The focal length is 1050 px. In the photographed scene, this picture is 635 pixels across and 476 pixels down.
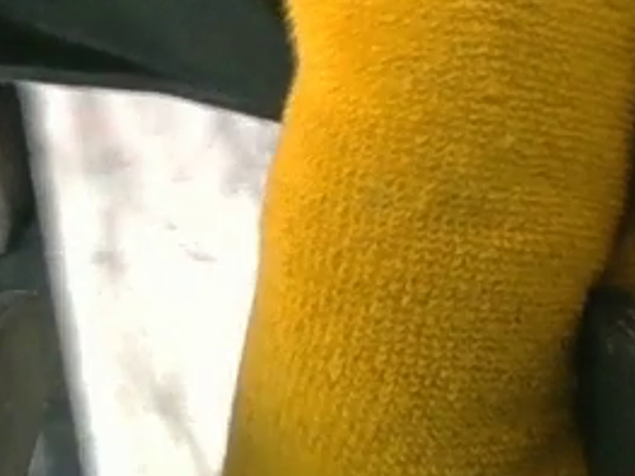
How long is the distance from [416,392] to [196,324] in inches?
7.35

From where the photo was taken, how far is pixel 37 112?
17.59 inches

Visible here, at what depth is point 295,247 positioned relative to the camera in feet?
0.416

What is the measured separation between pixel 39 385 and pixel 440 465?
0.059 metres

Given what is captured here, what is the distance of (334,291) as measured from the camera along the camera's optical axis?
0.408 ft

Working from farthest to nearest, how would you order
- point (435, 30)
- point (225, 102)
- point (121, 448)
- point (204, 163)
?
point (121, 448) → point (204, 163) → point (225, 102) → point (435, 30)

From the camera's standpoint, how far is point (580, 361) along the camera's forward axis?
0.137 m

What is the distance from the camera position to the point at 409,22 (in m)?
0.118

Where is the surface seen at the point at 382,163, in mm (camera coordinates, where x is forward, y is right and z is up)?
(120, 8, 9)

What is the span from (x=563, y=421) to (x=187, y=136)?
0.629ft

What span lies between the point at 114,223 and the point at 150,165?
0.040 metres

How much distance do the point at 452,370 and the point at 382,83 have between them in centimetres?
3.4

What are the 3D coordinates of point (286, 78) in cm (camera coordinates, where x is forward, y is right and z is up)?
(14.7, -0.4, 2.3)

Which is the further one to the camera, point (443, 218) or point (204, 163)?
point (204, 163)

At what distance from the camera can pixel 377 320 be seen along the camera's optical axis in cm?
12.3

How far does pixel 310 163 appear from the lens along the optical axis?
12.5cm

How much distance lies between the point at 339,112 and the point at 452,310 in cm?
2.7

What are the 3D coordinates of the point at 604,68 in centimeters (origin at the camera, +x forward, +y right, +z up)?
(12.2, 3.4, 2.0)

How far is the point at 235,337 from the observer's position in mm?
282

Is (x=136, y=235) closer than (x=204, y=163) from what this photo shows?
No

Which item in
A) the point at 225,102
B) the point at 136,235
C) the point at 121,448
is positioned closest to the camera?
the point at 225,102

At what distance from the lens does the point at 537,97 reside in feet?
0.391
